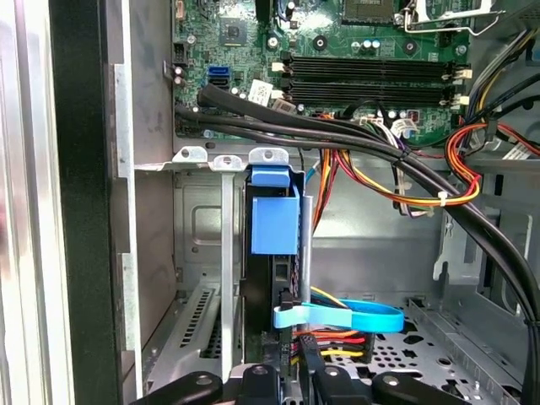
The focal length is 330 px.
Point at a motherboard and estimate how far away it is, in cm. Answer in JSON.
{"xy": [319, 56], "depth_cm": 27.0}
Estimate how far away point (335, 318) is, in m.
0.149
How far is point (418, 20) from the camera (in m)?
0.266
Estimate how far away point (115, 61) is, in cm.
13.0
